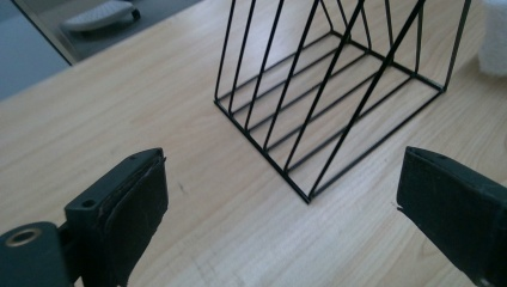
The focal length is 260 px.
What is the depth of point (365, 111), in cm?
26.8
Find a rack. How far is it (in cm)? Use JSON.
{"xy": [294, 111], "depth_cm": 28.3}
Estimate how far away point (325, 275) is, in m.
0.19
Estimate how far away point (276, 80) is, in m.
0.31
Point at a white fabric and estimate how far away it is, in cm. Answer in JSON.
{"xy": [493, 49], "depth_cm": 26.1}
